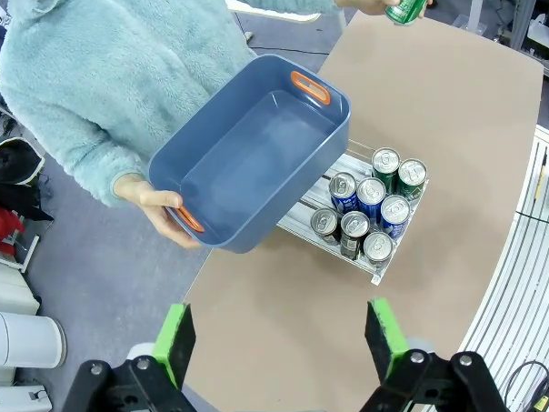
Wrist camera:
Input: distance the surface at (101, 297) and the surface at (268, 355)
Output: 172 centimetres
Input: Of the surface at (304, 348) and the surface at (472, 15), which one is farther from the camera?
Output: the surface at (472, 15)
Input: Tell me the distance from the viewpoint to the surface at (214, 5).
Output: 60 centimetres
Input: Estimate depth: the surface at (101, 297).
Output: 192 centimetres
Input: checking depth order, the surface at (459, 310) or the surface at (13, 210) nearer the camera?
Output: the surface at (459, 310)
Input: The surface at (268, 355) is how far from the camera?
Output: 66 centimetres
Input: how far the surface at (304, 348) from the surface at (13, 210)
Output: 253 centimetres
